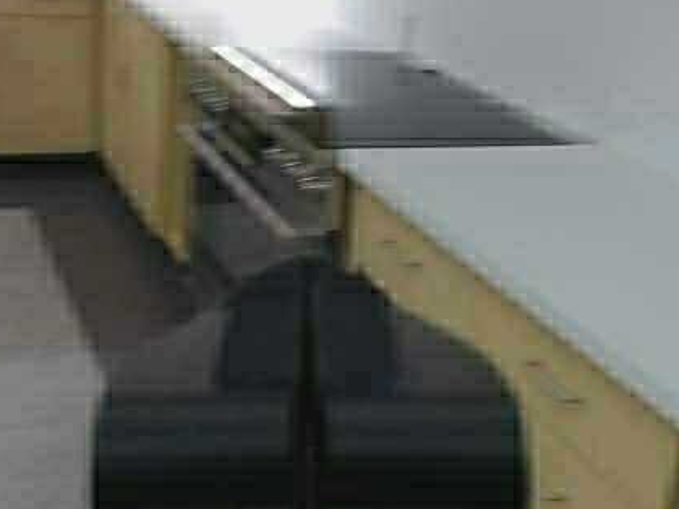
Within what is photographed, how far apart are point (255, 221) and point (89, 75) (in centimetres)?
174.9

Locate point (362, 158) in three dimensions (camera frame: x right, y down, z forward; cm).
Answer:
(3.9, -16.6, 184.0)

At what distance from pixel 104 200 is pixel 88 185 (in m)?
0.157

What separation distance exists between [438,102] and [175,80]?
3.126ft

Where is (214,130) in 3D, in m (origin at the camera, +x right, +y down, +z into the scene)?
(-0.283, -0.281, 2.426)

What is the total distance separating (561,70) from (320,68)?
0.607 m

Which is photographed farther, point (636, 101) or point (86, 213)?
point (86, 213)

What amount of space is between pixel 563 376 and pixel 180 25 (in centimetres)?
179.1

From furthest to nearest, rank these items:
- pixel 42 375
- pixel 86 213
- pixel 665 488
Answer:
pixel 86 213 → pixel 42 375 → pixel 665 488

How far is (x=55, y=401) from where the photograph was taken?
2.435m

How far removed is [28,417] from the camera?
236.7 cm

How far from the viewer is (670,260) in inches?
59.30

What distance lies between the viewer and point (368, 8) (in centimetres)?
287.5

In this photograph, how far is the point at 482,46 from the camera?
236.7cm

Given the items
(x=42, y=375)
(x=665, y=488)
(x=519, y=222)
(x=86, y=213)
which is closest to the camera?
(x=665, y=488)

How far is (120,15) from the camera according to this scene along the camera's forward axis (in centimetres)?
333.3

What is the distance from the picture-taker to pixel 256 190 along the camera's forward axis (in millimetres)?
2185

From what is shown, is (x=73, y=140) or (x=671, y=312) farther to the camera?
(x=73, y=140)

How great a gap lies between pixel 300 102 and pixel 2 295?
1.192 meters

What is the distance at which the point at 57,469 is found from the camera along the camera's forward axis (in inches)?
86.26

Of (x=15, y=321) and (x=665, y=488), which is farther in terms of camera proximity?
(x=15, y=321)

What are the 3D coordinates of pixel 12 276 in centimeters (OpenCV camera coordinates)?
(-92.9, 6.2, 302.8)

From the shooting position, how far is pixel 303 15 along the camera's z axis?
3.102 meters
